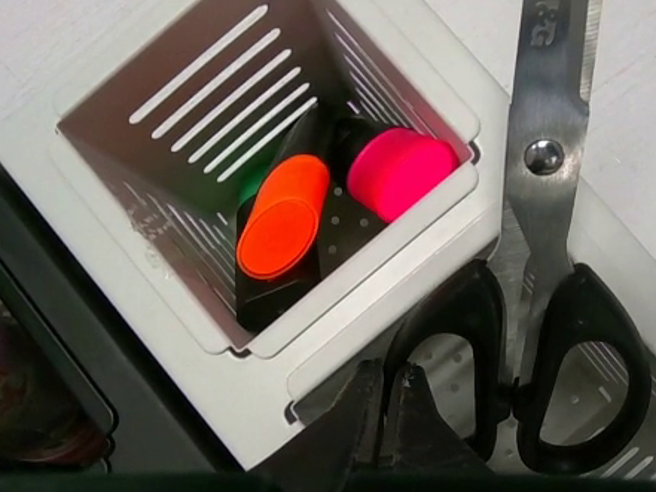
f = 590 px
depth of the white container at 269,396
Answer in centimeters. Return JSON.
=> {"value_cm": 14.0}
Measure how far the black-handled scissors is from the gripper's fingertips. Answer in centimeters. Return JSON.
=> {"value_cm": 7.0}
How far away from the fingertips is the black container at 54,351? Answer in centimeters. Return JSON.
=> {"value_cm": 8.3}
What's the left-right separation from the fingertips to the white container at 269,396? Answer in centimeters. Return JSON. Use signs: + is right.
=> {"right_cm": -2.9}
